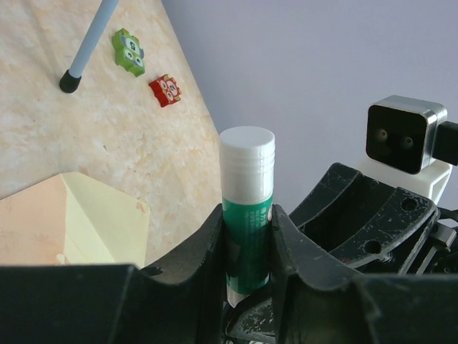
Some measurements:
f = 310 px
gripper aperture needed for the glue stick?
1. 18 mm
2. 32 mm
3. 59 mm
1.
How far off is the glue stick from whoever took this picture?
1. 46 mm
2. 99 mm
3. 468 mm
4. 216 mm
2.
